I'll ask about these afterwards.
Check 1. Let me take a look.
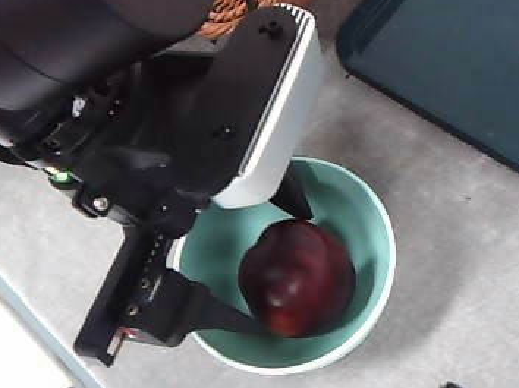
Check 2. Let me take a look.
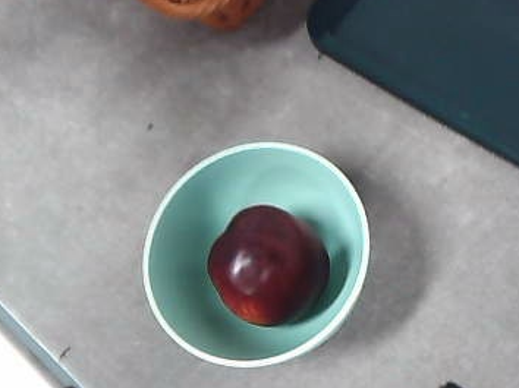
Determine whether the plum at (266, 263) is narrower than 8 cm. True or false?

true

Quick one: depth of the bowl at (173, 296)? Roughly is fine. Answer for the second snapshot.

35 cm

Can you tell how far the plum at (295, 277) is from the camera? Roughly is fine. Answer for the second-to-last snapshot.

33 cm

